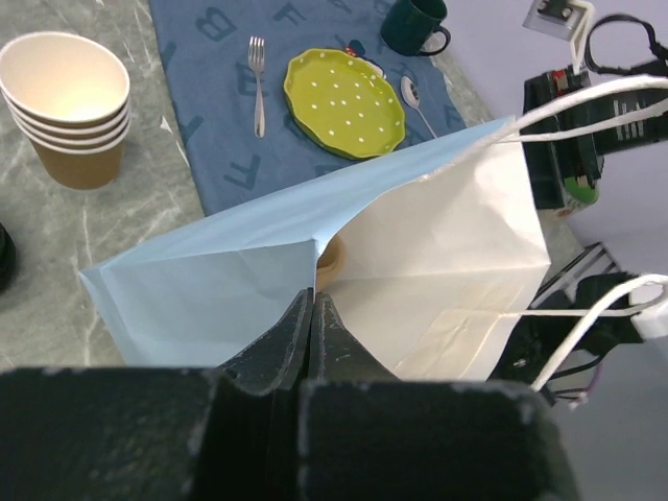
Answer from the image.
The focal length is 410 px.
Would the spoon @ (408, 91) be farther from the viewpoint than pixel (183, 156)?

Yes.

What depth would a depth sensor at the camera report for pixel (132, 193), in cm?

43.4

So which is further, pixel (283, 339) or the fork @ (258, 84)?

fork @ (258, 84)

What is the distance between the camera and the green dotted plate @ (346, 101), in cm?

61.5

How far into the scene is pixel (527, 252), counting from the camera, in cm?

30.4

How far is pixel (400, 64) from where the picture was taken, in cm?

72.0

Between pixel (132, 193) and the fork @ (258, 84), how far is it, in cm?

23.7

